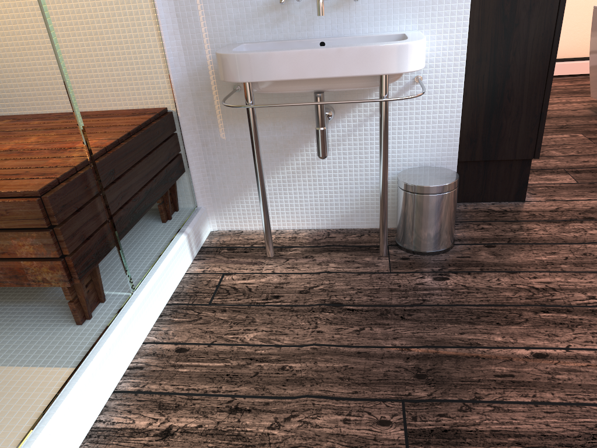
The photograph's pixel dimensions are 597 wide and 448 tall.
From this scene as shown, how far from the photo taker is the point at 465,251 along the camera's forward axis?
1.92 metres

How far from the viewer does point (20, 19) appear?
1081mm

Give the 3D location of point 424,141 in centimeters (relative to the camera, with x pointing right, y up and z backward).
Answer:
(47, 39, -194)

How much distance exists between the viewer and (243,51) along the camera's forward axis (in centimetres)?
157

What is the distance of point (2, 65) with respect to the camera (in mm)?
1019

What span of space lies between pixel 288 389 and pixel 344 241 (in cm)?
85

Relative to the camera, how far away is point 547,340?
4.71ft

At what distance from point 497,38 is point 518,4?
0.13 m

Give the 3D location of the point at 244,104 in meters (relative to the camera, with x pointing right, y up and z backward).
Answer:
(-0.20, 0.53, -1.95)

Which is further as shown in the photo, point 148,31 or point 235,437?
point 148,31

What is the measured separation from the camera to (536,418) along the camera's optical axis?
1.20 metres

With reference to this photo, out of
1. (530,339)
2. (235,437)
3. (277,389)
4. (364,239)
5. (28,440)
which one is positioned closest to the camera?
(28,440)

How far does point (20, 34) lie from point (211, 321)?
0.93 meters

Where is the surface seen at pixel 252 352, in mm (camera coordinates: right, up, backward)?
(-133, -309, -1487)

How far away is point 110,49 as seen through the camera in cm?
146

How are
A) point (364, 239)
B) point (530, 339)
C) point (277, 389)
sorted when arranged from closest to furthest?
point (277, 389) → point (530, 339) → point (364, 239)

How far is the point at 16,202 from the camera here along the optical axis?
41.2 inches

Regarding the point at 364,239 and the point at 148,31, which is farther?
the point at 364,239

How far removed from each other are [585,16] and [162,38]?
442 cm

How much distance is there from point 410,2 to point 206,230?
1.16 metres

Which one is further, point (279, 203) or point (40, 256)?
point (279, 203)

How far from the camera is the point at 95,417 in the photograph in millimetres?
1293

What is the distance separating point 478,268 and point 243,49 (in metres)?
1.12
